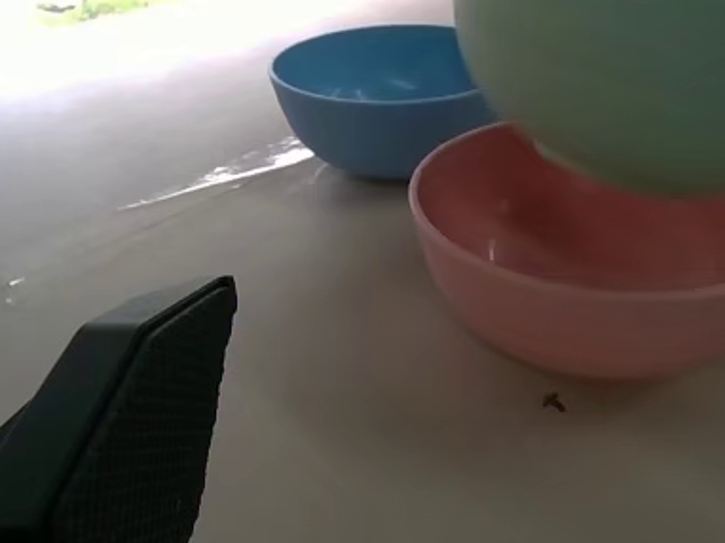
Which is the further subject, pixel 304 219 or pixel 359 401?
pixel 304 219

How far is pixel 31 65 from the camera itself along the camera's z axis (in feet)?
1.943

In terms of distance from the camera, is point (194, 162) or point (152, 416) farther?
point (194, 162)

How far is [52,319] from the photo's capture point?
30.4 centimetres

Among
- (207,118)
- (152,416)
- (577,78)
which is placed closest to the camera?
(152,416)

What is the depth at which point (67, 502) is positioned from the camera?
0.062 meters

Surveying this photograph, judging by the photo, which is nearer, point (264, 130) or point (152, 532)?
point (152, 532)

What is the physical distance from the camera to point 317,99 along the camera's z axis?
0.323 meters

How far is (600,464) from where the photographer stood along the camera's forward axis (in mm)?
217

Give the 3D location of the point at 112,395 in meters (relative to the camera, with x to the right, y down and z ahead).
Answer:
(-0.022, 0.011, 0.070)

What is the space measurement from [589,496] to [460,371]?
0.063 metres

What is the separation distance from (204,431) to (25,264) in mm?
282

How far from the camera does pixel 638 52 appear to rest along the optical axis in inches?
6.90

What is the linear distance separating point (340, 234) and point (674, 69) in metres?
0.192

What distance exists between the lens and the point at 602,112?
7.56 inches

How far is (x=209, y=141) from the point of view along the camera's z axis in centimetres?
44.1

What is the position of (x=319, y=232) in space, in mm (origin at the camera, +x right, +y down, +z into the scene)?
(-19, -18, 344)

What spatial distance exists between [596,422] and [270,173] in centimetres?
23.0

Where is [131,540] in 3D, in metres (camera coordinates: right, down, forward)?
(-0.021, 0.025, 0.071)

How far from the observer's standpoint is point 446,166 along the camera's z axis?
11.34 inches

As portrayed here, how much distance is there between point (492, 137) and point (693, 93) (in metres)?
0.128

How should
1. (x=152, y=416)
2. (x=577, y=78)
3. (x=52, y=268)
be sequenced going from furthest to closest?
(x=52, y=268)
(x=577, y=78)
(x=152, y=416)

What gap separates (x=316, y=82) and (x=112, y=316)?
0.358m
